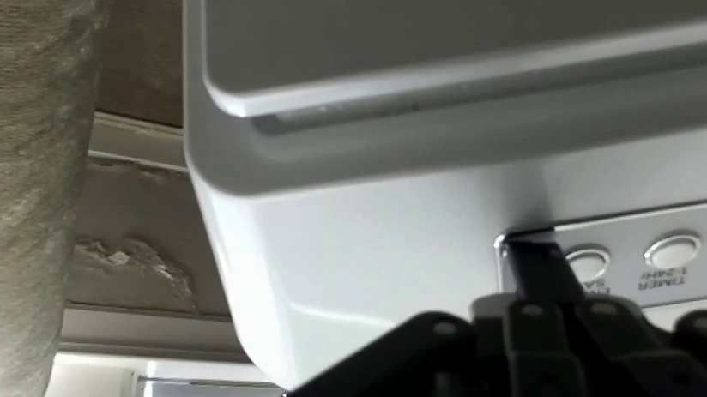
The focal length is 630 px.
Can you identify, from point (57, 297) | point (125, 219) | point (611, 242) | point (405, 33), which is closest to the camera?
point (405, 33)

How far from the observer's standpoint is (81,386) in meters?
1.08

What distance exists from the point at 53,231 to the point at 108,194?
0.83 m

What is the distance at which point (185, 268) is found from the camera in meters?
1.23

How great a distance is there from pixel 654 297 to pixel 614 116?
0.07 meters

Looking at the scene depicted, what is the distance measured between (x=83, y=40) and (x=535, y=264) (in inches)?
11.20

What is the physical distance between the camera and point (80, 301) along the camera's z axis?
1.14 m

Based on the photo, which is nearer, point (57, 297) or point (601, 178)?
point (601, 178)

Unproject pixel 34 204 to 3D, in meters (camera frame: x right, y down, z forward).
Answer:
(-0.201, 0.004, 0.426)

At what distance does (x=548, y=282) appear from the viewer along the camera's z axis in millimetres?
139

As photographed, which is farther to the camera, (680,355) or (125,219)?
(125,219)

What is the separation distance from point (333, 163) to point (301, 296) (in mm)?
48

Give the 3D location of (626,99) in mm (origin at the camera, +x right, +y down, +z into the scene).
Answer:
(66, -24, 145)

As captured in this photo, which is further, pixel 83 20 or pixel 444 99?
pixel 83 20

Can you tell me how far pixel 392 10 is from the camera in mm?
145

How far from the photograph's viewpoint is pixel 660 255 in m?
0.17

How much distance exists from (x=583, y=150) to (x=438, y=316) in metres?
0.06

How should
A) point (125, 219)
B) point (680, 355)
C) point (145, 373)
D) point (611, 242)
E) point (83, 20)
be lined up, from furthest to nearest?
1. point (125, 219)
2. point (145, 373)
3. point (83, 20)
4. point (611, 242)
5. point (680, 355)

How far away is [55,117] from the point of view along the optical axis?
1.224ft

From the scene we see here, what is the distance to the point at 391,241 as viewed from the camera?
0.17 m

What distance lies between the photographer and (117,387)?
110.2 cm

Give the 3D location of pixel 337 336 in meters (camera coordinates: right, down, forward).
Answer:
(-0.005, 0.043, 0.198)

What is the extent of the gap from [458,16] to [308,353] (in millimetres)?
117
